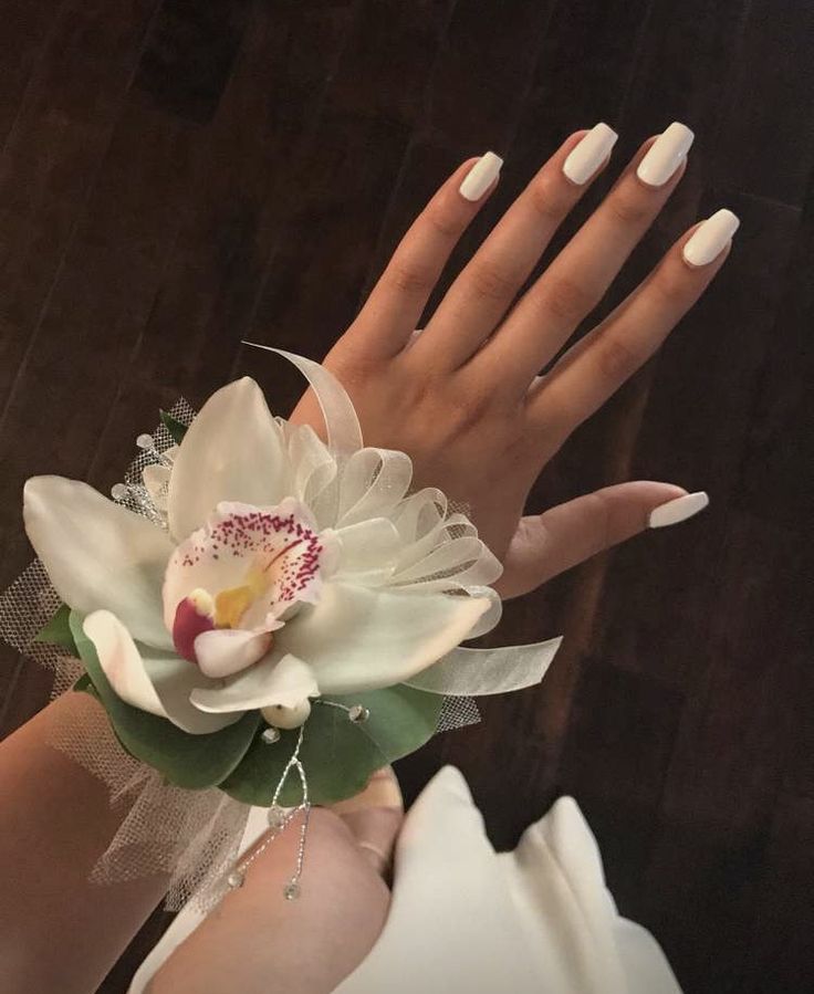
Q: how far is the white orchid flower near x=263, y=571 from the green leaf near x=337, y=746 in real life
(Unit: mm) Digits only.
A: 45
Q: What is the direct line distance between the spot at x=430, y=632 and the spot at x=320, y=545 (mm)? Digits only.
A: 32
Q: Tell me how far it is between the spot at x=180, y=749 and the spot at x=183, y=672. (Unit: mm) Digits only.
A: 17
